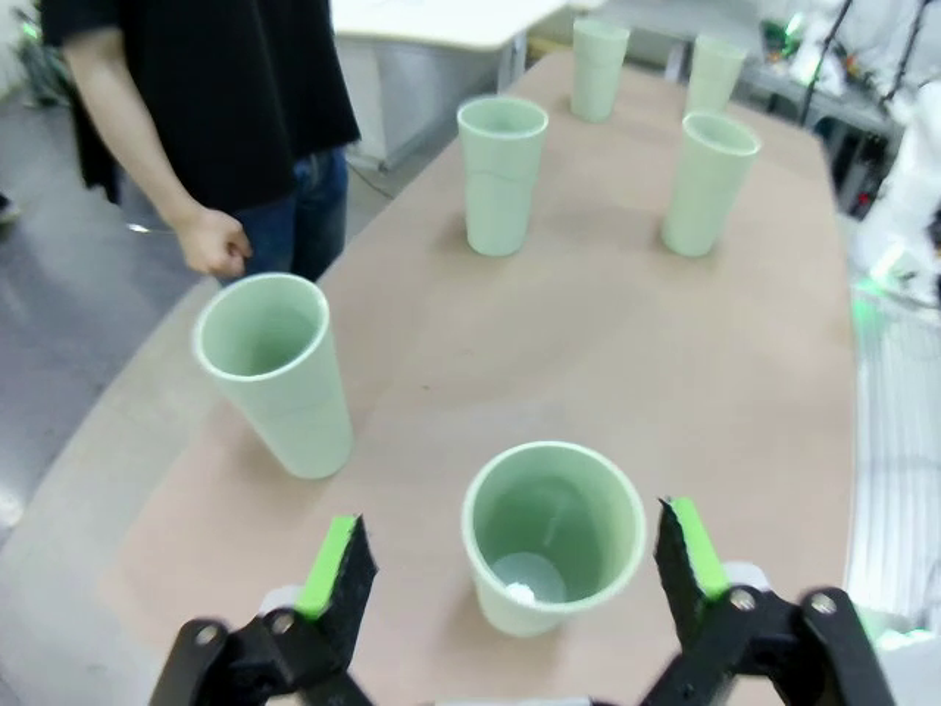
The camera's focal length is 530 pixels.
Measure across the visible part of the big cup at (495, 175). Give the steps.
Actual size: about 7.2 cm
Opposite edges: (465, 175), (537, 175)
Size in the image = 537 - 465 = 72 px
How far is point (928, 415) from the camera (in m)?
0.637
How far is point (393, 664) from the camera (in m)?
0.337
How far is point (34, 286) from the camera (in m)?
1.845
